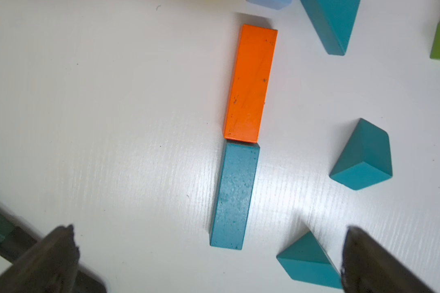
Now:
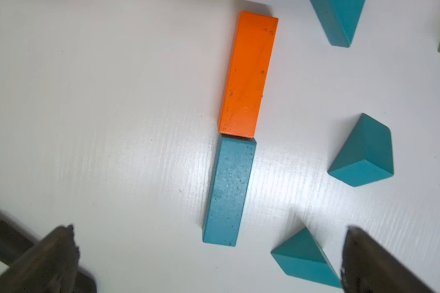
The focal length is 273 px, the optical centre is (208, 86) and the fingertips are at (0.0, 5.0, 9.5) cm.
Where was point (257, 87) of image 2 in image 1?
[259, 94]
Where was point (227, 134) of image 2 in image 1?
[231, 140]
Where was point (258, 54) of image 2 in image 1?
[259, 64]
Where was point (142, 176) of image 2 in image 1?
[151, 181]
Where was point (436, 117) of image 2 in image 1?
[431, 121]
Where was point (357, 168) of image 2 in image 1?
[357, 171]
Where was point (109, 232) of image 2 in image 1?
[119, 237]
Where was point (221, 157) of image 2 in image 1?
[226, 162]
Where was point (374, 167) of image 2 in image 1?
[373, 169]
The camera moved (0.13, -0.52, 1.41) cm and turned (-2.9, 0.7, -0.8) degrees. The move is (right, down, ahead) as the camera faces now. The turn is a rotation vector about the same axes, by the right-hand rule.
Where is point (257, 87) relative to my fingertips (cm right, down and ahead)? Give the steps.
In image 1: (259, 94)
Lens distortion: small
Without the rotation = (259, 94) rotated by (2.9, -0.7, 0.8) degrees = (256, 81)
Parallax in y = 81 - 87 = -6 px, too small to triangulate
Depth ≈ 21.0 cm
Right of the camera = (x - centre x) * depth / focal length = (257 - 208) * 21.0 / 273 = 3.8 cm
Down from the camera = (y - centre y) * depth / focal length = (87 - 86) * 21.0 / 273 = 0.1 cm
From the fingertips = (right, down, depth) - fingertips = (3.8, 0.1, 21.0) - (0.0, 5.0, 9.5) = (3.8, -4.9, 11.5) cm
Would the fingertips close on that exact spot? no
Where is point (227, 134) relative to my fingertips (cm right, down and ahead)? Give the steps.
In image 1: (231, 140)
Lens distortion: small
Without the rotation = (231, 140) rotated by (2.9, -0.7, 0.8) degrees = (227, 126)
Parallax in y = 126 - 134 = -8 px, too small to triangulate
Depth ≈ 22.0 cm
Right of the camera ≈ 1.5 cm
Down from the camera ≈ 3.7 cm
From the fingertips = (right, down, depth) - fingertips = (1.5, 3.7, 22.0) - (0.0, 5.0, 9.5) = (1.5, -1.3, 12.5) cm
Would the fingertips close on that exact spot? no
